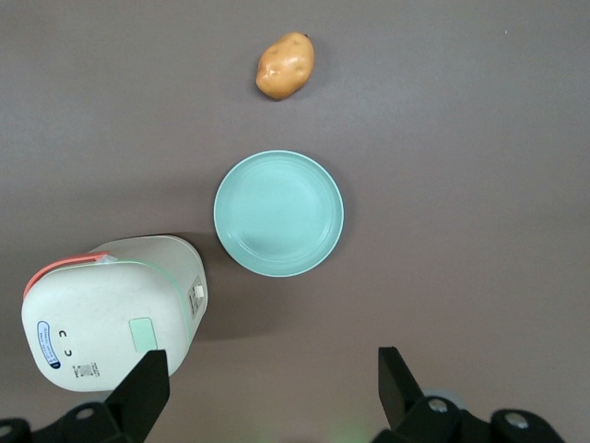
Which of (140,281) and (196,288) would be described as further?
(196,288)

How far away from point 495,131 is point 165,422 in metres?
0.770

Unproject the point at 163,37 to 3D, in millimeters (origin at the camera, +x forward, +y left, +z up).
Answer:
(506, 195, 266)

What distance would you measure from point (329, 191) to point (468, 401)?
1.590 feet

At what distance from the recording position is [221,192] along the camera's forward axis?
21.43 inches

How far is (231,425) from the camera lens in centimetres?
67.0

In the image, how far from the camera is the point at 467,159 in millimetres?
552

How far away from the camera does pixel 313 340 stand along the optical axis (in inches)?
24.68

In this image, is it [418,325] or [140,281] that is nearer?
[140,281]

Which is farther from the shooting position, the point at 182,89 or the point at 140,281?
the point at 182,89

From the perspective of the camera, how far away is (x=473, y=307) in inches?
24.20

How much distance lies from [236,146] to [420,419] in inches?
19.70

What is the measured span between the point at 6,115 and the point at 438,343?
31.16 inches

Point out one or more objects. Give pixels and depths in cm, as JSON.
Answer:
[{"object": "rice cooker", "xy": [111, 309], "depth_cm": 40.8}, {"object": "button", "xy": [140, 333], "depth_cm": 41.5}, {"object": "plate", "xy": [278, 213], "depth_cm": 56.8}]

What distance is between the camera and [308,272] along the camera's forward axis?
0.595 metres

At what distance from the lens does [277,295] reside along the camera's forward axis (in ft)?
1.987

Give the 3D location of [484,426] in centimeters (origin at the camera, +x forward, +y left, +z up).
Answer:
(9.4, -4.9, -5.4)

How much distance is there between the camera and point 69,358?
421mm
